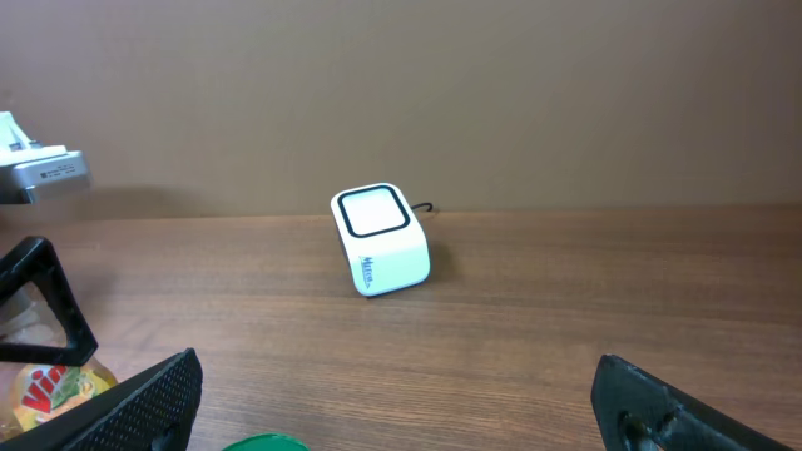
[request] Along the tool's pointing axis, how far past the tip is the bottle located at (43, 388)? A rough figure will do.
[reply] 11 centimeters ahead.
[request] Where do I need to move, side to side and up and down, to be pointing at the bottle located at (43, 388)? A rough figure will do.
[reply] About 22 centimeters to the left and 12 centimeters down.
